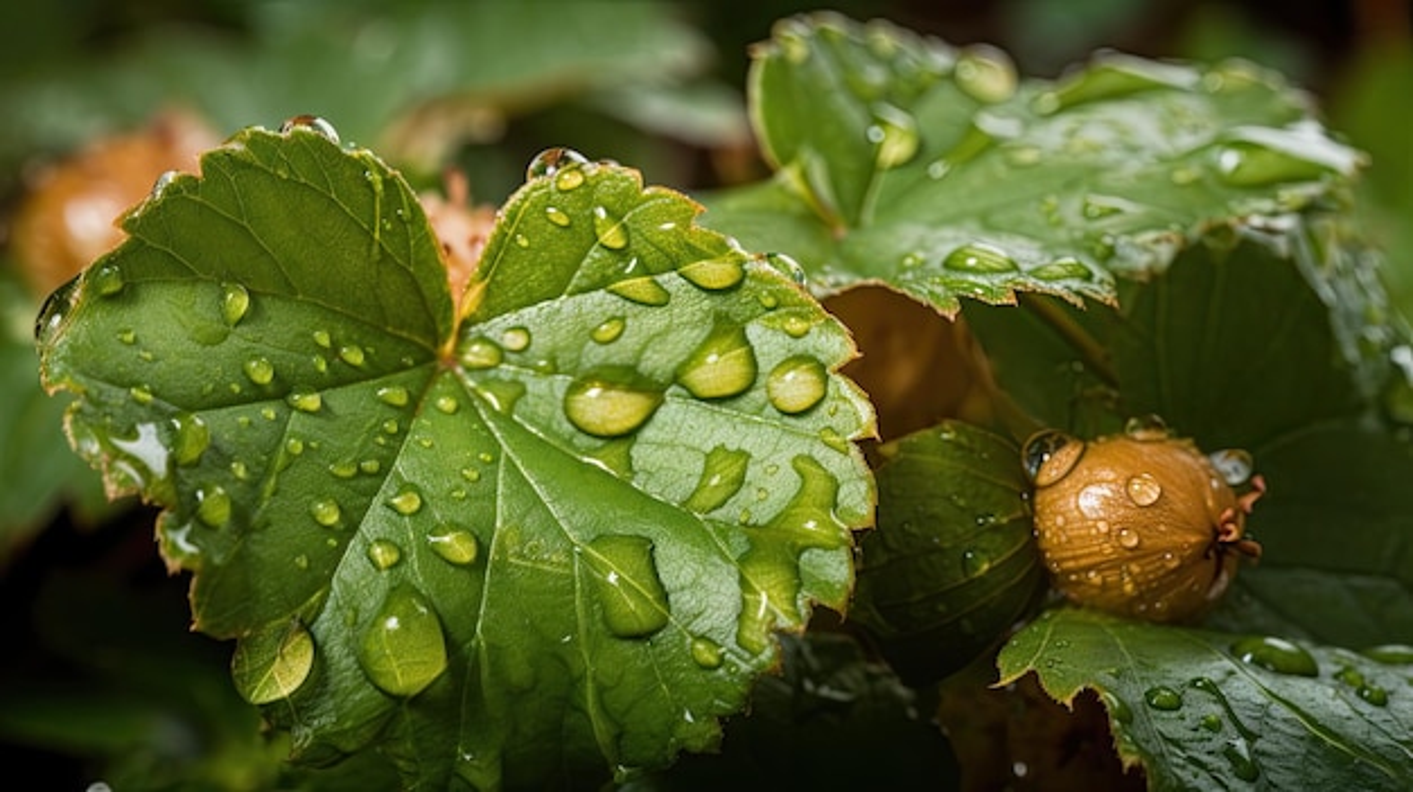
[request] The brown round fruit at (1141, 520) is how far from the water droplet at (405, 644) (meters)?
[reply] 0.047 m
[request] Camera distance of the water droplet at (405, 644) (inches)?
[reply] 5.2 in
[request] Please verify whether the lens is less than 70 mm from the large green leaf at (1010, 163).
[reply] no
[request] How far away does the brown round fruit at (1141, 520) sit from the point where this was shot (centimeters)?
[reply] 14.1 cm
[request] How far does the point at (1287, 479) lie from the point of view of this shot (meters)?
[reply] 0.160 m
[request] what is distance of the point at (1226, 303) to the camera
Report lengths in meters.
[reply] 0.161 m
